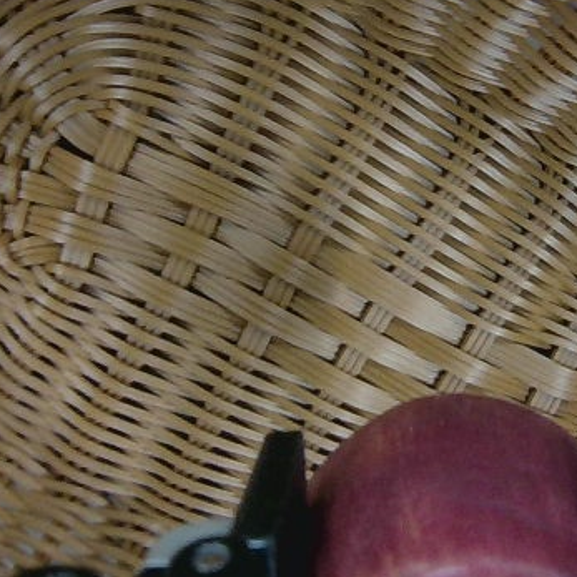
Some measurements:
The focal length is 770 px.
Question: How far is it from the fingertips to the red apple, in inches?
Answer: 1.1

